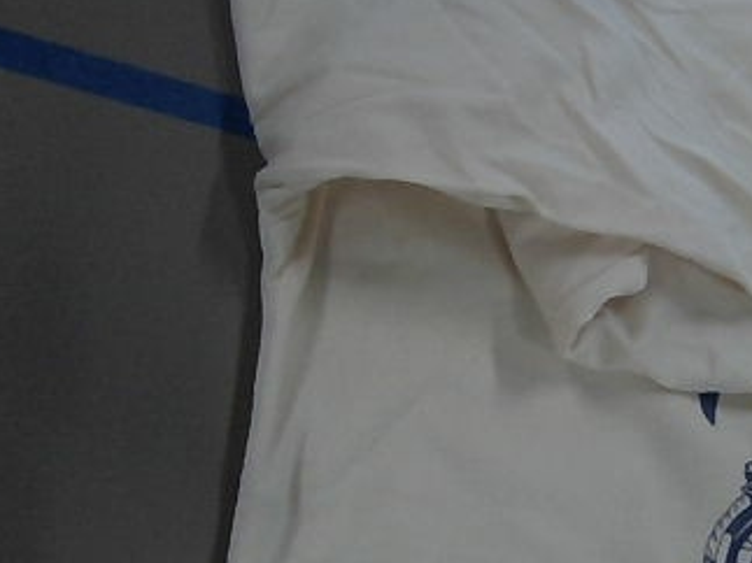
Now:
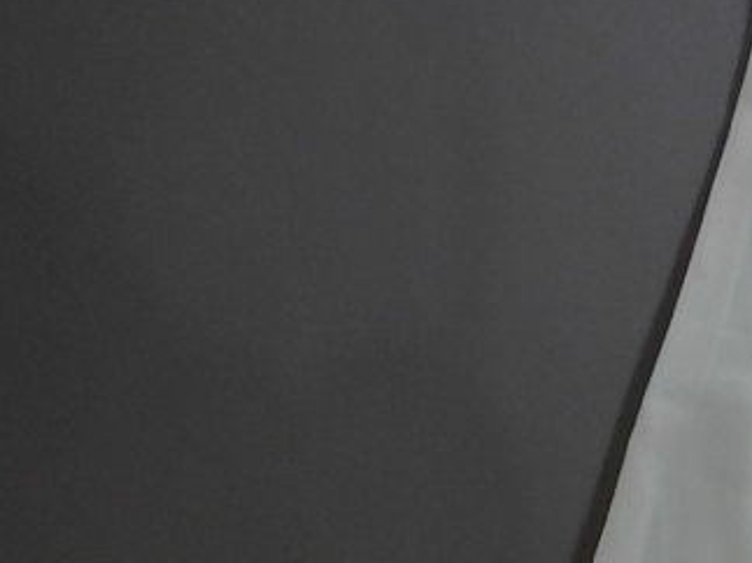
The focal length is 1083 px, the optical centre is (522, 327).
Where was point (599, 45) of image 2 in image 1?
out of view
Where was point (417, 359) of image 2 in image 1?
out of view
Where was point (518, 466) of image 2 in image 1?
out of view
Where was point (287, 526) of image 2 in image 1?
out of view
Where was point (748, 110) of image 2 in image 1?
out of view
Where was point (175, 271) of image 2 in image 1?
out of view
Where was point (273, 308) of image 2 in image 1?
out of view
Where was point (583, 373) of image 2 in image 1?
out of view
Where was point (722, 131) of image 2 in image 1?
out of view
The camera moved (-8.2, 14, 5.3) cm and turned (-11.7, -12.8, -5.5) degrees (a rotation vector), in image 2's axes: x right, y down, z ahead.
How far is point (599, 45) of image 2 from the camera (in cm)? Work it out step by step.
In image 1: out of view, so can't triangulate
Estimated depth ~ 19.8 cm
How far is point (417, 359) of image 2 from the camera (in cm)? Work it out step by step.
In image 1: out of view, so can't triangulate
Estimated depth ~ 19.3 cm
